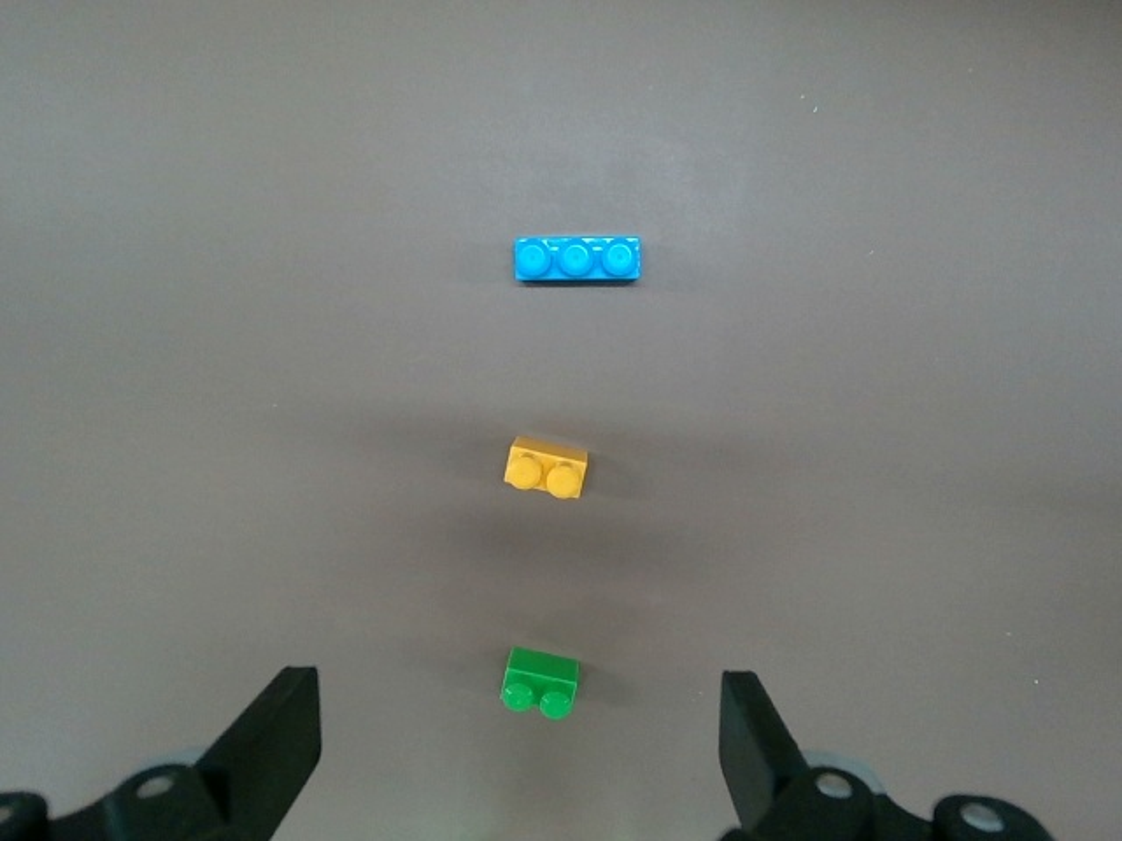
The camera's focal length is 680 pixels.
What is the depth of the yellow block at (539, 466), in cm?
53.2
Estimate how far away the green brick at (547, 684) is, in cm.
58.6
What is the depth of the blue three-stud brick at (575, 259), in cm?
50.2
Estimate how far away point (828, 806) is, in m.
0.099
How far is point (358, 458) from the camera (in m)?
0.585
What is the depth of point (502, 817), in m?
0.657
